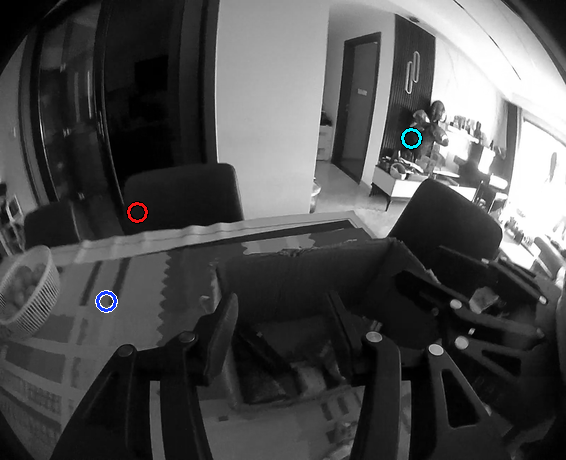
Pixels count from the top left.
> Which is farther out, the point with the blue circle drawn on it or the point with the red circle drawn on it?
The point with the red circle drawn on it
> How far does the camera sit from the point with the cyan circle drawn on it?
204.9 cm
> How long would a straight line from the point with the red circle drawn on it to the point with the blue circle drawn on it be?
32.4 cm
